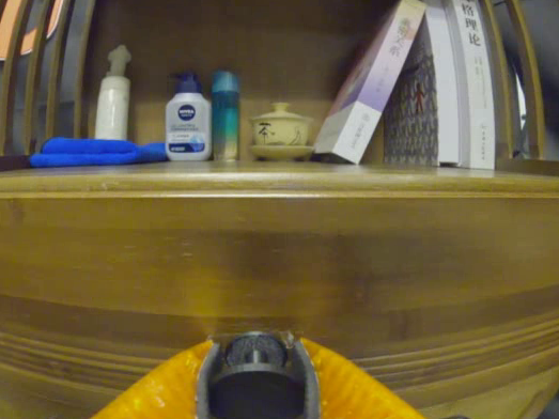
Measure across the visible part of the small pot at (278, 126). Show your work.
Physical size ≈ 6.9 cm
Edge pixels: (251, 124), (308, 124)
Size in the image = 308 − 251 = 57 px
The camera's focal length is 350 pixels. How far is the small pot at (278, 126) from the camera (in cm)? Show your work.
Distance from the camera = focal length × physical size / size in the image = 350 × 6.9 / 57 = 42.4 cm
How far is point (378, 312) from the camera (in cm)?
14.1
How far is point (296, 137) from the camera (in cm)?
40.7
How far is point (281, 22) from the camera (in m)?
0.45
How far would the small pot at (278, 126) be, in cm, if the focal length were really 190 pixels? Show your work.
Distance from the camera = focal length × physical size / size in the image = 190 × 6.9 / 57 = 23.0 cm
